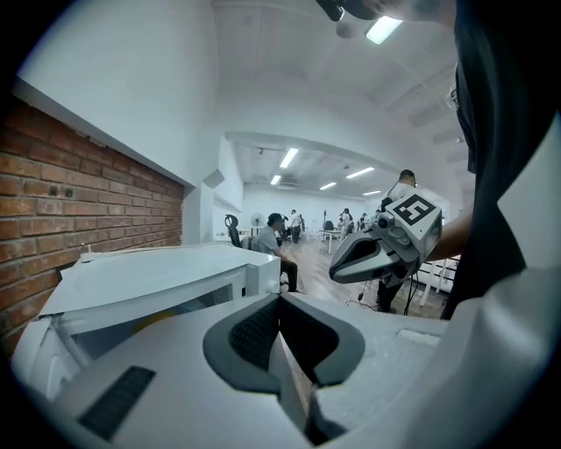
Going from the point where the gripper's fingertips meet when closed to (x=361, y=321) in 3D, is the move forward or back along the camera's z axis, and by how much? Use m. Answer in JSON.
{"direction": "back", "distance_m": 0.058}

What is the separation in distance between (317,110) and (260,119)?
2.760 feet

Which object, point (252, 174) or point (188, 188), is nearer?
point (188, 188)

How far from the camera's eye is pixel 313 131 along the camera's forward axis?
1.498 metres

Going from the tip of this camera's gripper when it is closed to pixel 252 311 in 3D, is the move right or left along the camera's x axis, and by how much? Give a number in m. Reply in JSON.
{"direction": "left", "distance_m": 0.025}

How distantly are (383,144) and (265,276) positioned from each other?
2.800 m

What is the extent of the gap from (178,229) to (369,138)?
114.07 inches

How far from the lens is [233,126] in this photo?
1.315 metres

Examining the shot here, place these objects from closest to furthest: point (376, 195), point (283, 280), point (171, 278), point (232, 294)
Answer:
point (171, 278) → point (232, 294) → point (283, 280) → point (376, 195)

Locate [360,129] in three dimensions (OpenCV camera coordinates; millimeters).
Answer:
(1287, -1532, 1632)

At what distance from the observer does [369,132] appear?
1.668 metres

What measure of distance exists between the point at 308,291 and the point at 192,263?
6.807 feet

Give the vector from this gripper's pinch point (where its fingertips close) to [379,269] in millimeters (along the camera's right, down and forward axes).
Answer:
(142, 13, 54)

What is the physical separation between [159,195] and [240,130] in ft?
3.758

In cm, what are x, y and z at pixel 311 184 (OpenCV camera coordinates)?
(123.7, -159.1, 492.7)

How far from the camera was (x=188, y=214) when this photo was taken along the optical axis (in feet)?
3.889

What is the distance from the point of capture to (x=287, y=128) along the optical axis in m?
1.435

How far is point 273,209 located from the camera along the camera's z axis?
4743mm

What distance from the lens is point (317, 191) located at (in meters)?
4.885

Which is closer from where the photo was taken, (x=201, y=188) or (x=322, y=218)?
(x=201, y=188)

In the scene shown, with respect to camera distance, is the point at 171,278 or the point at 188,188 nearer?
the point at 171,278

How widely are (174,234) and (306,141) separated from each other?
1836mm

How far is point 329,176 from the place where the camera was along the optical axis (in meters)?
4.514

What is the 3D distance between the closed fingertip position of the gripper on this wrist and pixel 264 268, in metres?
0.191

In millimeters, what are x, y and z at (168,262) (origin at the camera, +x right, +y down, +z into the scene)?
(-236, 79, 227)

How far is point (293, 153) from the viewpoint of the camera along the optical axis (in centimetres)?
314.0

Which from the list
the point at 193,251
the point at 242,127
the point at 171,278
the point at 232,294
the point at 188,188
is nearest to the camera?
the point at 171,278
